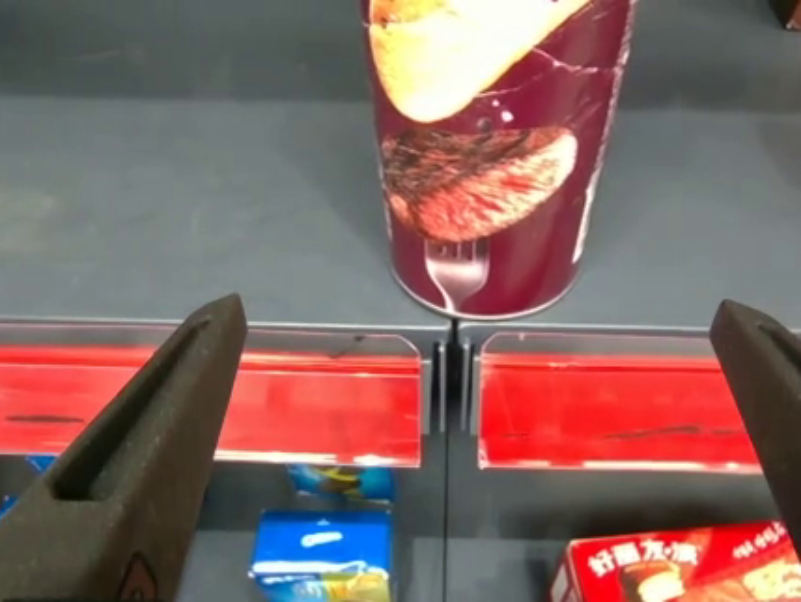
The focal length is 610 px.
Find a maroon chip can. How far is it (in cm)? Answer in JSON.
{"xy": [499, 71], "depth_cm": 13.6}
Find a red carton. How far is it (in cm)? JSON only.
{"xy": [701, 586], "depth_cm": 42.8}
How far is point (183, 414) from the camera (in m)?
0.092
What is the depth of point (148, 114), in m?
0.275
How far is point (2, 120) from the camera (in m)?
0.273
